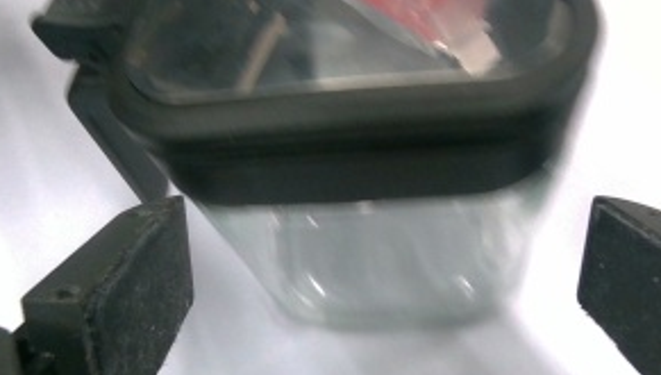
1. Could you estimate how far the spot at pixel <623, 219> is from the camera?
around 8.5cm
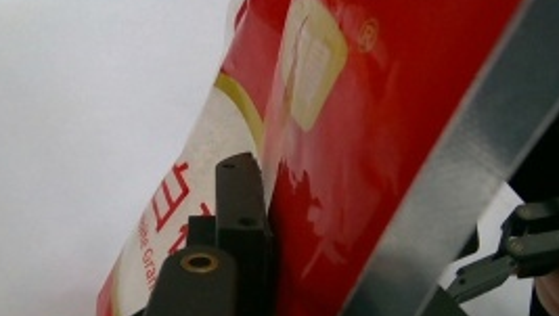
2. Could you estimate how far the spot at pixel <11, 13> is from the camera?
around 26.5cm
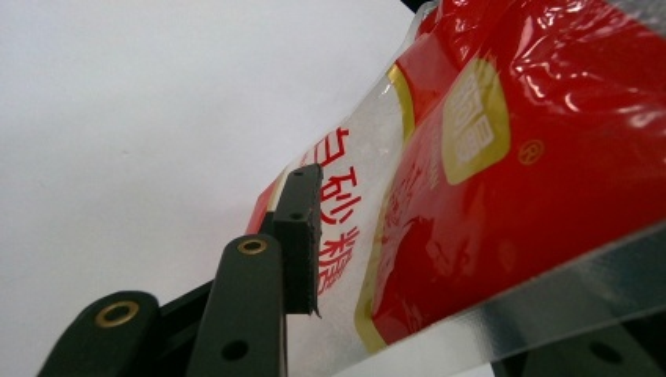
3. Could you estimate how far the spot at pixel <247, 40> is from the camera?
around 32.7cm
